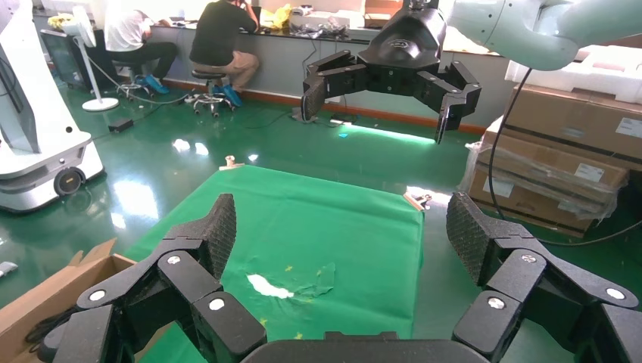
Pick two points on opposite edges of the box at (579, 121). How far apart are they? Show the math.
Real size: about 31.0 cm
Opposite edges: (571, 153), (588, 92)
Size in the image = sqrt((588 - 571)^2 + (153 - 92)^2) = 63 px
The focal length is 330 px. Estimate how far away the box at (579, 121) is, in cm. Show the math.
Depth = focal length * real size / size in the image = 330 * 31.0 / 63 = 162.4 cm
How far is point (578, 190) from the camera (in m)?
1.700
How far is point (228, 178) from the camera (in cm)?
91.8
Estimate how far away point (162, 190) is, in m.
2.215
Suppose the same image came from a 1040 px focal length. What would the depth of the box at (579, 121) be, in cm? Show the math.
Depth = focal length * real size / size in the image = 1040 * 31.0 / 63 = 511.7 cm
